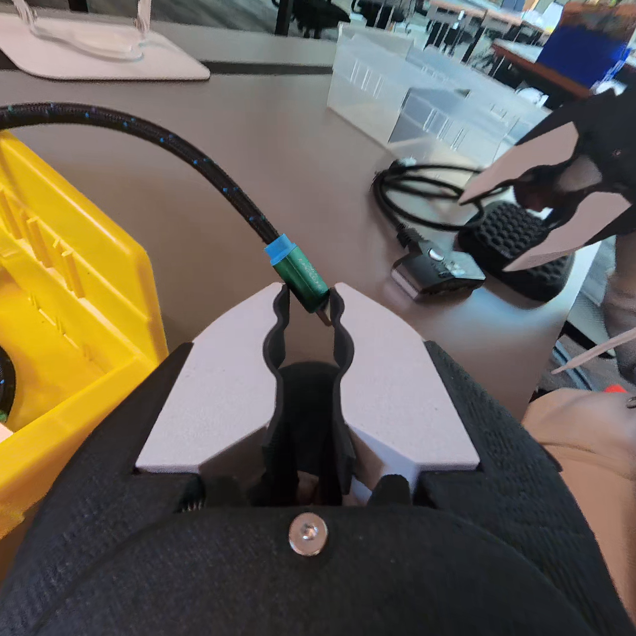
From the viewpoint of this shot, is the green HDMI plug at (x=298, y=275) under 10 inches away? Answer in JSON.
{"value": true}

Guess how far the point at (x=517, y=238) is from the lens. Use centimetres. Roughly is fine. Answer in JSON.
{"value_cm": 38}

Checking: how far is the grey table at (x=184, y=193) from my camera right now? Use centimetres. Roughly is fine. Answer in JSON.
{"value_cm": 29}

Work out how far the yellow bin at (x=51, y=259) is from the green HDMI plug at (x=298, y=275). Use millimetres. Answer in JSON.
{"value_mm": 112}

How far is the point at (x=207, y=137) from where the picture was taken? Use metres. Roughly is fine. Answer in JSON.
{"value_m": 0.36}

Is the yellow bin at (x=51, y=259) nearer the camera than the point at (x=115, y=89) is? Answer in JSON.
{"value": true}

